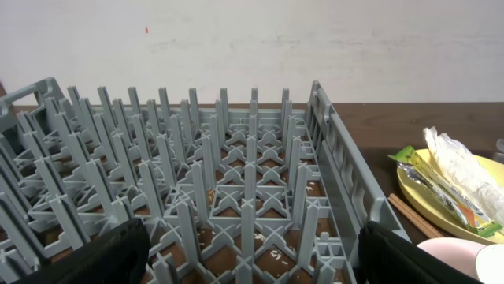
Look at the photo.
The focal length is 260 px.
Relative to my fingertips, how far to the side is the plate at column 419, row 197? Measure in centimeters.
About 21.1cm to the right, I think.

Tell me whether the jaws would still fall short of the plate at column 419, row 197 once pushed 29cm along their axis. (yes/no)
No

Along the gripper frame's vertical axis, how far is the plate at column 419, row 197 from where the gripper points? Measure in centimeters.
It's 13.4cm down in the gripper's frame.

